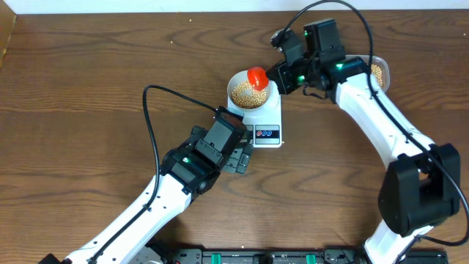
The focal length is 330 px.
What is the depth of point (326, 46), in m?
0.63
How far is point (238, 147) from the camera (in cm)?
68.8
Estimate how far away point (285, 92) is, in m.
0.74
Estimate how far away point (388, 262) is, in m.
0.64
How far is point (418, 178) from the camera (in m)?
0.44
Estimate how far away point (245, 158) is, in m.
0.71
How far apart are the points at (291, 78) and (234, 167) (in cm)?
23.1
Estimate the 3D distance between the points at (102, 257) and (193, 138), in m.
0.34
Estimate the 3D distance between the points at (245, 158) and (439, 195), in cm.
36.0
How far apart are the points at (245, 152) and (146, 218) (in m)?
0.30
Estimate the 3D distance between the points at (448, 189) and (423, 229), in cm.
9.2
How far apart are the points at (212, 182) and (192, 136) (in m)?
0.19
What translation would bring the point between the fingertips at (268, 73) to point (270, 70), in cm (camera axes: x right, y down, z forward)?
0.2, -0.4, -1.9
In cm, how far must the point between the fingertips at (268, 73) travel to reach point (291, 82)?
10.3
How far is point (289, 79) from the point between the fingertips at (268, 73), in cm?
10.3
